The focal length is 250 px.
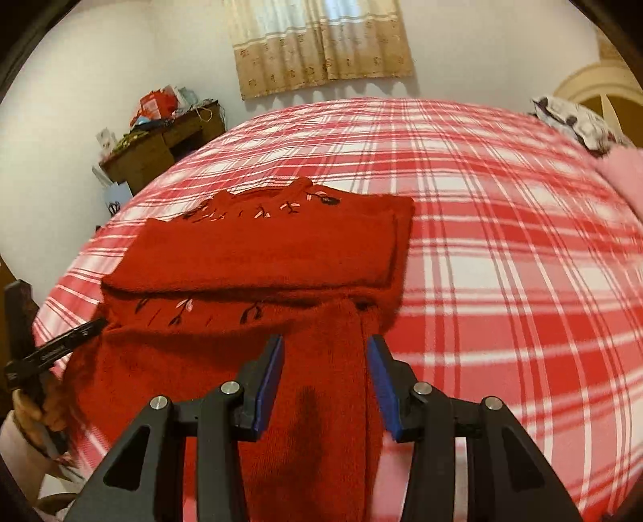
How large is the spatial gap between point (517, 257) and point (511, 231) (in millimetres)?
43

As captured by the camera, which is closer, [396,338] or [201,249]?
[396,338]

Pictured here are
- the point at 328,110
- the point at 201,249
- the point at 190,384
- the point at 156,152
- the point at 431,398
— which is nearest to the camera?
the point at 431,398

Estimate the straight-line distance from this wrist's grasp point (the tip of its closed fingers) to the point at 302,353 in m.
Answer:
0.027

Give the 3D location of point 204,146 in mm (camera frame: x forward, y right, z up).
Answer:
(812, -478, 525)

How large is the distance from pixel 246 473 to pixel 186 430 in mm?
71

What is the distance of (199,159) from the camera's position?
60.5 centimetres

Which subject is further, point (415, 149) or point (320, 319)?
point (415, 149)

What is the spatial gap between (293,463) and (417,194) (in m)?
0.295

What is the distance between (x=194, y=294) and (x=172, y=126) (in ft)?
6.508

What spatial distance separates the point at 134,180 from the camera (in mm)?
1343

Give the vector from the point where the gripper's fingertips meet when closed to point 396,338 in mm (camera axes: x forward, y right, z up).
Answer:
(27, 47, -4)

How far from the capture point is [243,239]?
0.822 feet

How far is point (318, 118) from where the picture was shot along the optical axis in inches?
27.44

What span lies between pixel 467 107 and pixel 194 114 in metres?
2.024

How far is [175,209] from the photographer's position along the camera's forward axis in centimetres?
40.6

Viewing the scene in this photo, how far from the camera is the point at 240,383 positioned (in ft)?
0.255

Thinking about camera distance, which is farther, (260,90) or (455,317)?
(260,90)

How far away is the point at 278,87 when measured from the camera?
1.608 m

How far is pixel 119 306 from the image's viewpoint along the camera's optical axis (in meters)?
0.230

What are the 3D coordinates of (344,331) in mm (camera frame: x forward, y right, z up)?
(153, 13, -34)

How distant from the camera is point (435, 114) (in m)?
0.609

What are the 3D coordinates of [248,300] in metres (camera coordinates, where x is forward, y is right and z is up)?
(0.199, -0.062, -0.020)

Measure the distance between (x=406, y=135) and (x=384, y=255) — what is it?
400 millimetres

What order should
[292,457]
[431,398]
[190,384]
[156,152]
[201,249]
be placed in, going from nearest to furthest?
[431,398], [292,457], [190,384], [201,249], [156,152]

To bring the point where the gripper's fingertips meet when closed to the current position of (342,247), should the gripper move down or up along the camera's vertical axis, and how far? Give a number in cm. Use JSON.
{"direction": "up", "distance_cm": 6.2}

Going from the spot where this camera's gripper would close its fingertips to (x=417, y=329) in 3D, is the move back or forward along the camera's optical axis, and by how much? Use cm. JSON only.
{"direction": "forward", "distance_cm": 2.9}
